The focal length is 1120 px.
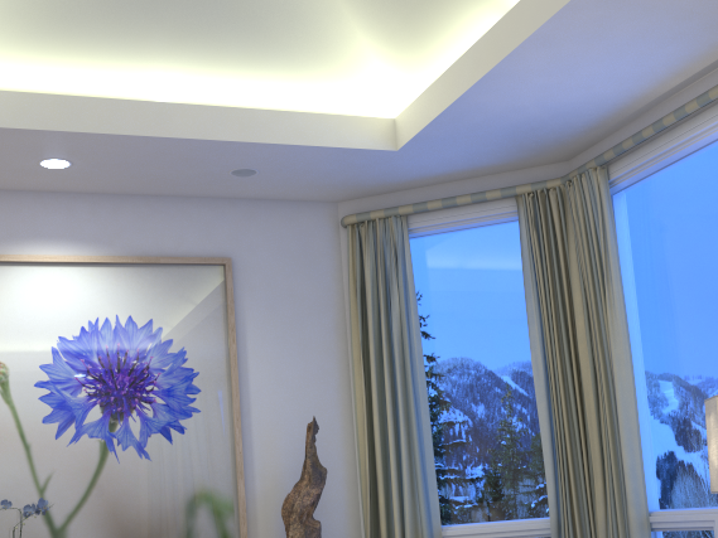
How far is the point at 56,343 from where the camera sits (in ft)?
16.9

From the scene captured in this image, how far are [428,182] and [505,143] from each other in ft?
2.05

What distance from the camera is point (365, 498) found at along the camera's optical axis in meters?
5.42

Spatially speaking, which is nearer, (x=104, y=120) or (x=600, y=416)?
(x=104, y=120)

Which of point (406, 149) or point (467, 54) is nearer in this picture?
point (467, 54)

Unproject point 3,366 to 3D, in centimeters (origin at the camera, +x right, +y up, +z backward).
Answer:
(-156, -43, -507)

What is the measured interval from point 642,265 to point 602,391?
592 mm

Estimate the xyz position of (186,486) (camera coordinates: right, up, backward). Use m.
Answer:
(-0.80, -1.01, -5.20)

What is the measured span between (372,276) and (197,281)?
849mm

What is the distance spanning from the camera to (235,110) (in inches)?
190

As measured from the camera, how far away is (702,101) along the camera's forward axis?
424 cm

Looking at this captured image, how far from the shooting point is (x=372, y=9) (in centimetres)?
464

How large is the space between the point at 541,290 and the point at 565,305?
0.44ft

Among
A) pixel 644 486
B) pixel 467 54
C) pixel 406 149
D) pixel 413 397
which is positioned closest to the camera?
pixel 467 54

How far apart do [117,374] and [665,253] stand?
2.53 m

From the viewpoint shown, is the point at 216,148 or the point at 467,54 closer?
the point at 467,54

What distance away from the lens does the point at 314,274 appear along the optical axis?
223 inches

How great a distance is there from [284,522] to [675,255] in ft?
7.06

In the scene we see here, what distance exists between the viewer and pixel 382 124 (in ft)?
16.5

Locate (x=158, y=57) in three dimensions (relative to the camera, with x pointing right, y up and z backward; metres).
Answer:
(-0.81, 0.86, -4.70)

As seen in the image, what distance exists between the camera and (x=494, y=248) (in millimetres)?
5490

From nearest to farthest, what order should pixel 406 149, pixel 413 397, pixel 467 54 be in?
pixel 467 54
pixel 406 149
pixel 413 397

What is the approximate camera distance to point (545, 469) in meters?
5.06
